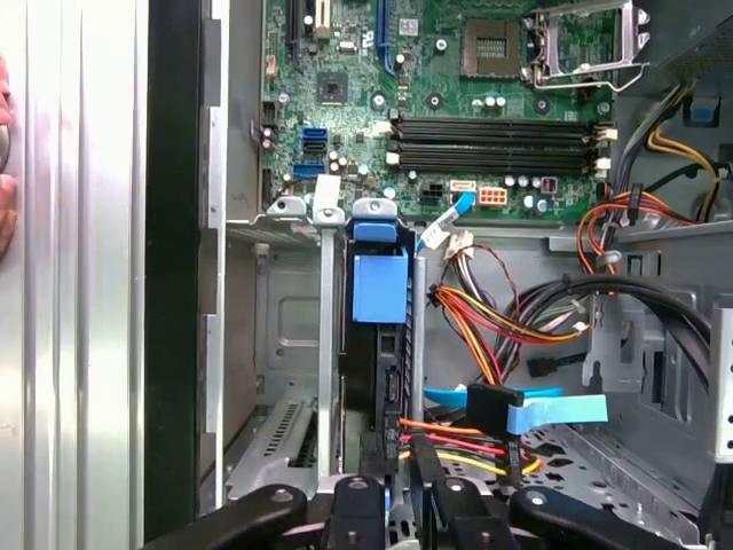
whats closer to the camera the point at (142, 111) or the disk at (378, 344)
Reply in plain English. The disk at (378, 344).
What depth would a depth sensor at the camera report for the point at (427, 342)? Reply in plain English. Close to 13.1 in.
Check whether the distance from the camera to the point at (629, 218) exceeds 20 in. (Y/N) N
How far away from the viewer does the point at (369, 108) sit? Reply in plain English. 12.5 in, roughly.
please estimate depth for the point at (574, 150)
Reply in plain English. The depth is 12.4 in.
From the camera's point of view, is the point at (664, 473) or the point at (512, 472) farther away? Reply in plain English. The more distant is the point at (664, 473).
